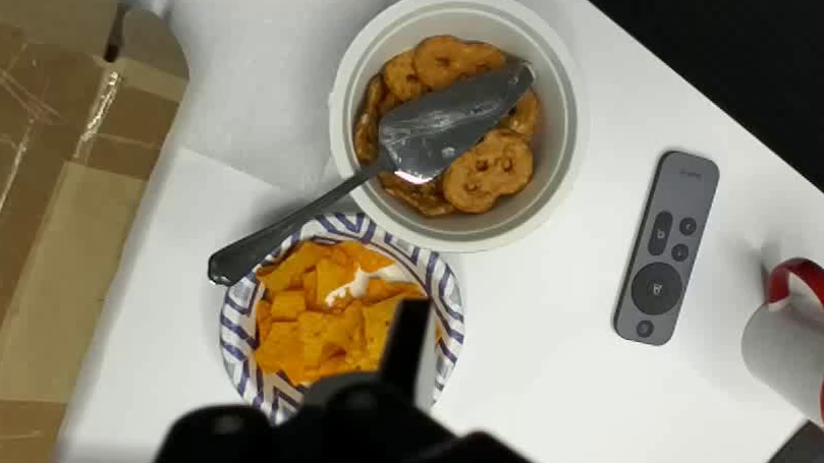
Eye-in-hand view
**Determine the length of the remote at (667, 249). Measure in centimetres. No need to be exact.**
15

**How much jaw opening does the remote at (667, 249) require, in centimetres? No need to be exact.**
5

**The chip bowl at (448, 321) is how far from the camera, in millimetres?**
516

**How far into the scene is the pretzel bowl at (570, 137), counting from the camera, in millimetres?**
494

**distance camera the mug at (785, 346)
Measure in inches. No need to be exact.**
21

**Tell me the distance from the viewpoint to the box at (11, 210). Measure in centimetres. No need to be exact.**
40

